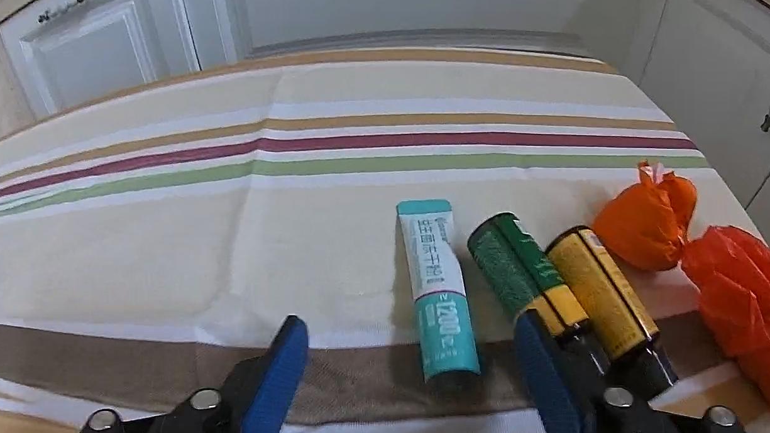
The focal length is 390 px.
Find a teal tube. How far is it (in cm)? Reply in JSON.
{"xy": [428, 220], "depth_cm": 16.2}
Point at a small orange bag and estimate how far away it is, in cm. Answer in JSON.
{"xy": [644, 226], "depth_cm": 13.3}
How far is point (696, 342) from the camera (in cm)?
12.6
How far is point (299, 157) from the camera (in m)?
0.193
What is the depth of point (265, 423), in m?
0.079
